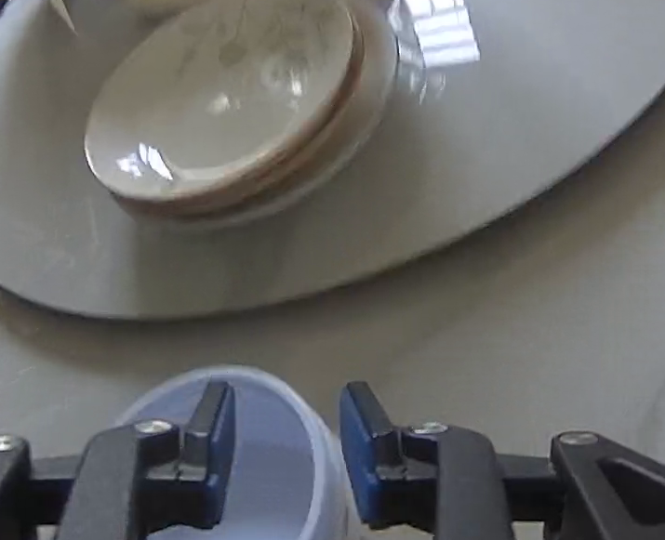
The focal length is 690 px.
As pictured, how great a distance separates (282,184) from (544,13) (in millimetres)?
205

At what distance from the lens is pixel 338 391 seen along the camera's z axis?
33.6 cm

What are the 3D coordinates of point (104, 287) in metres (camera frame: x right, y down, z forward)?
(-0.140, 0.012, 0.411)

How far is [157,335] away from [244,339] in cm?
5.9

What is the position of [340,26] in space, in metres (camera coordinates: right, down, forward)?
(0.006, -0.142, 0.386)

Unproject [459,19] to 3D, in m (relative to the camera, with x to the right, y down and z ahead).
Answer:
(0.085, -0.162, 0.423)

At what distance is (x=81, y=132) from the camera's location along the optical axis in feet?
1.68

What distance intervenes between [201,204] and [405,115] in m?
0.13

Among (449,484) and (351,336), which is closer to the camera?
(449,484)

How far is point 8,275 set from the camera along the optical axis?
453mm

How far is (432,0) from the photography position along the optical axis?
44.1 cm

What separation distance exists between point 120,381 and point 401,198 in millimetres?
192

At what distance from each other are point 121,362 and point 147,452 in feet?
1.04

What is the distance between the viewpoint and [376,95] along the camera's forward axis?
358mm

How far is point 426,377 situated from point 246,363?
99mm

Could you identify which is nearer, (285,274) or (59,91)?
(285,274)

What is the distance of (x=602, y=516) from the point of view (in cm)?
7.1

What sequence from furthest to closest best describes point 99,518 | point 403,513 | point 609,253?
point 609,253
point 403,513
point 99,518

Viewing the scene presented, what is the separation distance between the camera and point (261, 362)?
360 mm

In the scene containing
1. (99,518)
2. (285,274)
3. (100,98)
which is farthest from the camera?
(100,98)

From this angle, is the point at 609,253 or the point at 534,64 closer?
the point at 609,253

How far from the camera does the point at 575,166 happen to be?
0.33 meters

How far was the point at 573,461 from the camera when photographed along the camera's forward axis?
85mm
